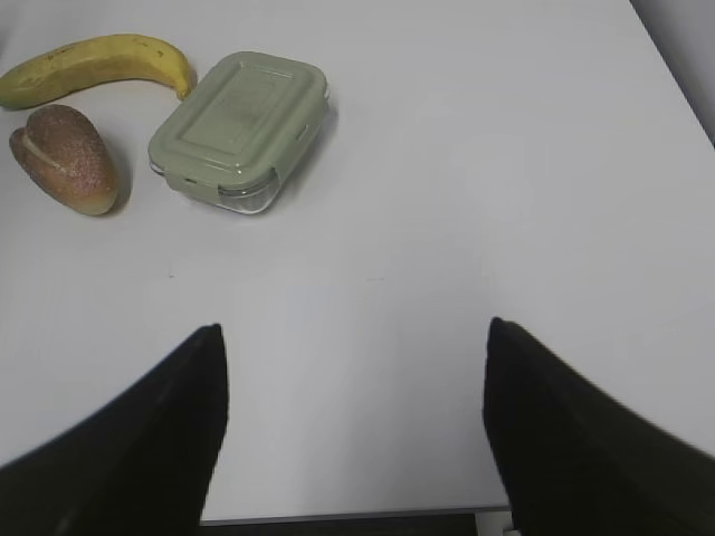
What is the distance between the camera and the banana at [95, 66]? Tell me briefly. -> The z-distance from the camera to the banana at [95, 66] is 516 mm.
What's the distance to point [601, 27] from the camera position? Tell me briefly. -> The depth of point [601, 27] is 542 mm.
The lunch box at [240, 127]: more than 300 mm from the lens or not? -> yes
